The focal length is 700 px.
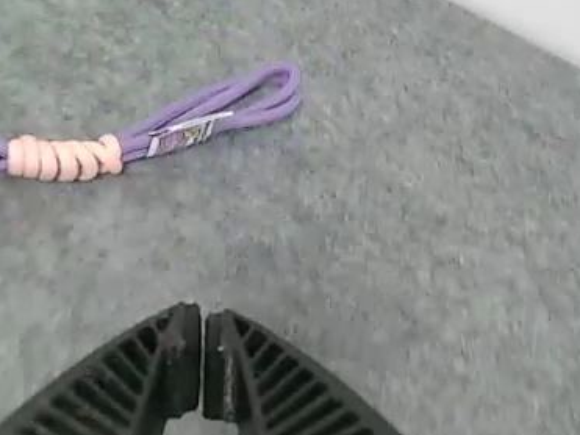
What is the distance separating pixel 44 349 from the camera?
0.244 metres

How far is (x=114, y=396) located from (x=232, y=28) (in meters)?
0.266

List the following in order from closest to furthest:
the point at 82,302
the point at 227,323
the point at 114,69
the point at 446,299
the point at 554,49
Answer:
the point at 227,323
the point at 82,302
the point at 114,69
the point at 446,299
the point at 554,49

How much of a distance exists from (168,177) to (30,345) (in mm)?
88

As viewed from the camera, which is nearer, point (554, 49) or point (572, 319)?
point (572, 319)

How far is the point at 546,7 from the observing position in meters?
0.433

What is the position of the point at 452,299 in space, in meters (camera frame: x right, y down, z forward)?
(0.077, 0.039, 0.337)

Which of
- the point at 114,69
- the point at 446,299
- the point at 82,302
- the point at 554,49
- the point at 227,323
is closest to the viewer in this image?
the point at 227,323

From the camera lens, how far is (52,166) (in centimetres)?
25.9

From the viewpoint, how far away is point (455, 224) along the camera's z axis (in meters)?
0.358

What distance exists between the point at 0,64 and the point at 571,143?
32.1 centimetres

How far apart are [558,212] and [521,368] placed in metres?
0.102

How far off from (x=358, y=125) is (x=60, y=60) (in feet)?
0.483

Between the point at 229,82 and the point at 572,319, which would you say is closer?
the point at 229,82

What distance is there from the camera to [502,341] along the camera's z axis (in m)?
0.341

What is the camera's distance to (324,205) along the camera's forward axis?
0.325 m

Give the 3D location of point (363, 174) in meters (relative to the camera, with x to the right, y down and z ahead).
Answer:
(0.036, -0.021, 0.343)

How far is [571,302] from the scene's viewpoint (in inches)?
14.65

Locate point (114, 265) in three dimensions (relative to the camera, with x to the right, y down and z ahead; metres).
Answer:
(-0.067, 0.018, 0.268)

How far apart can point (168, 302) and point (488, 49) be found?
10.48 inches

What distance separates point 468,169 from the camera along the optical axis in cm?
37.8

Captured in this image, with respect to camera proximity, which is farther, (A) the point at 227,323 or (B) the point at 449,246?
(B) the point at 449,246

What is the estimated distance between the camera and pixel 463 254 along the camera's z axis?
0.352 metres
